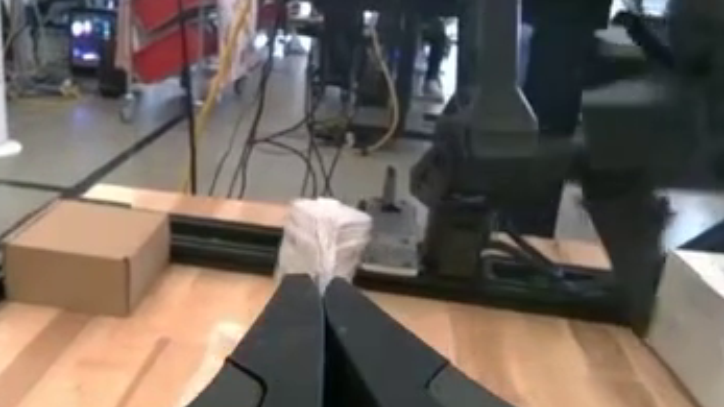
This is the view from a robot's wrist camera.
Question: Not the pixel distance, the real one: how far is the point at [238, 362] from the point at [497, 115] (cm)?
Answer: 50.3 centimeters

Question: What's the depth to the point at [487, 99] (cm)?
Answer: 55.4 centimeters

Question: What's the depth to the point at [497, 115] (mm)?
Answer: 554 millimeters

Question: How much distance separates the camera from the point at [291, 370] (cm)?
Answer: 7.2 centimeters

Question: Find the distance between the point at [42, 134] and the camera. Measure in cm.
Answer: 342.8 centimeters

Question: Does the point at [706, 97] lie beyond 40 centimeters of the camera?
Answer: No

